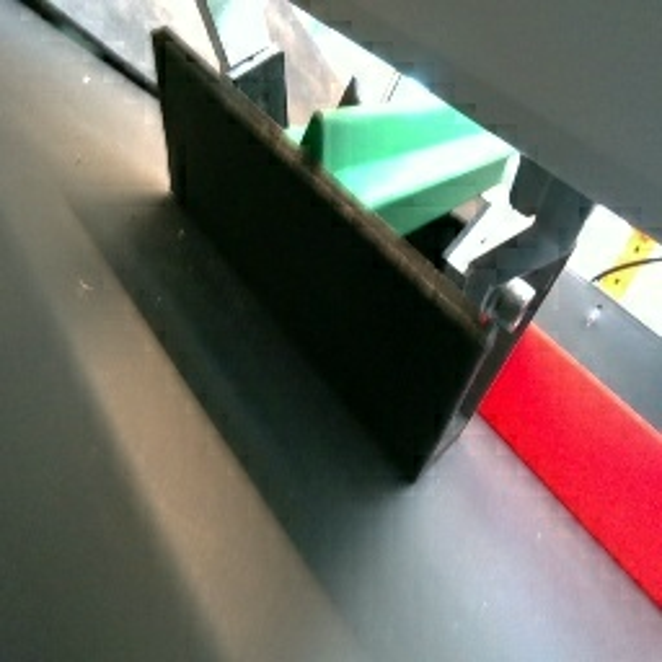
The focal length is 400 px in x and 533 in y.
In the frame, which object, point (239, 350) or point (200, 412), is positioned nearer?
point (200, 412)

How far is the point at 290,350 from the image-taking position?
118 millimetres

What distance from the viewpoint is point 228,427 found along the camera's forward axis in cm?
7.3

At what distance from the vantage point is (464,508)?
119 mm

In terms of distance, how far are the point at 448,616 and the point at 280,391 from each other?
0.162 feet

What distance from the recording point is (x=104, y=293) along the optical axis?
7.8cm

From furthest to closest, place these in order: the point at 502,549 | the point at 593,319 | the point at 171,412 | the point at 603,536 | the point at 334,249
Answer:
the point at 593,319
the point at 603,536
the point at 502,549
the point at 334,249
the point at 171,412

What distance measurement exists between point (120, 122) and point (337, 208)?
142 millimetres

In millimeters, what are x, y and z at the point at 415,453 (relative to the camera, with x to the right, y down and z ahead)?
(23, 23, 100)

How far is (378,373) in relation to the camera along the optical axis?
99 millimetres

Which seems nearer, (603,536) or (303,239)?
(303,239)

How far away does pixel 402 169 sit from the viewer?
129 mm

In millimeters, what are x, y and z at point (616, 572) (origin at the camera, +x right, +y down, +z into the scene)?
(136, 84, 186)

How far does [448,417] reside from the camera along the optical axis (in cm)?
8.9

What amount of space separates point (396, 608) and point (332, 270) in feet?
0.186

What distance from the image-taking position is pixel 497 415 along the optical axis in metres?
0.238

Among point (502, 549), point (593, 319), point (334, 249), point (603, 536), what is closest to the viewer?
point (334, 249)

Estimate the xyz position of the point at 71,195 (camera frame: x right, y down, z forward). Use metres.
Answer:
(-0.062, -0.025, 0.098)

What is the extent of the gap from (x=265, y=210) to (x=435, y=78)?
0.054 meters

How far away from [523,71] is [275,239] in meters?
0.067

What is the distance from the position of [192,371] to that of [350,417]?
0.159 ft

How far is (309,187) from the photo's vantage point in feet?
0.310
